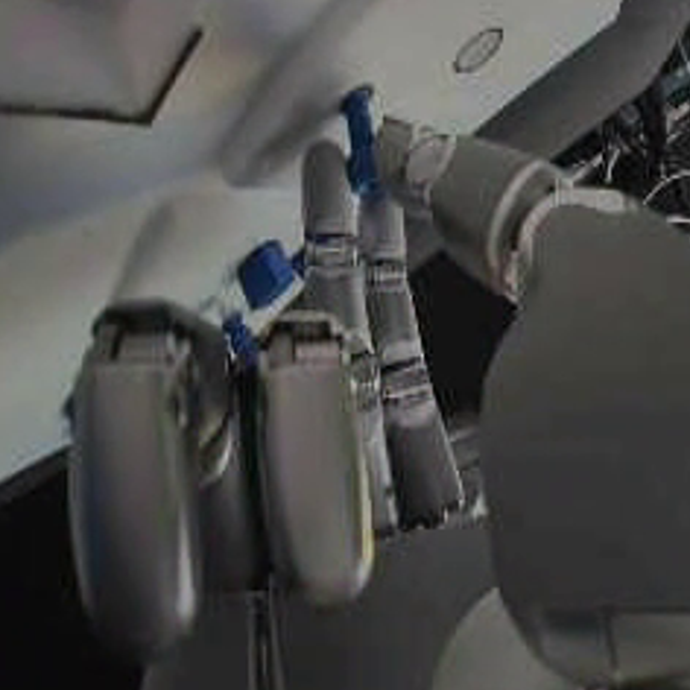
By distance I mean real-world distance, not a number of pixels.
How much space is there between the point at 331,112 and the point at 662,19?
0.973 feet

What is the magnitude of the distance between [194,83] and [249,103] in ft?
0.066

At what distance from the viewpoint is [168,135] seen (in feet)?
0.305

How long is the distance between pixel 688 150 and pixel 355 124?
1.490 metres

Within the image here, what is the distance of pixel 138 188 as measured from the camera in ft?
0.337

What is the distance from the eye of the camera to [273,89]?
0.098m

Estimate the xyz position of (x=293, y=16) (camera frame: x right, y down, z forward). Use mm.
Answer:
(-16, -60, 80)

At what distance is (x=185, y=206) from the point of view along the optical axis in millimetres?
124

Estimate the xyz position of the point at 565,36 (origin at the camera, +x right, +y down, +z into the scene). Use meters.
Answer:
(0.108, -0.131, 0.154)

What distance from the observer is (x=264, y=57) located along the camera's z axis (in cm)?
8.7

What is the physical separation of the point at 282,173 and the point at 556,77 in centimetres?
20.4

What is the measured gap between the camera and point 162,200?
114mm

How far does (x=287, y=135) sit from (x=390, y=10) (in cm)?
4.4

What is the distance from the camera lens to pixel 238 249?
0.173 meters

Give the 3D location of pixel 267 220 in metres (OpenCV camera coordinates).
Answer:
(-0.034, -0.041, 0.164)

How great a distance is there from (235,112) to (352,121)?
0.123ft

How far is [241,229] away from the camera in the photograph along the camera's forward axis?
158 millimetres

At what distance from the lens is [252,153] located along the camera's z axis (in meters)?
0.116
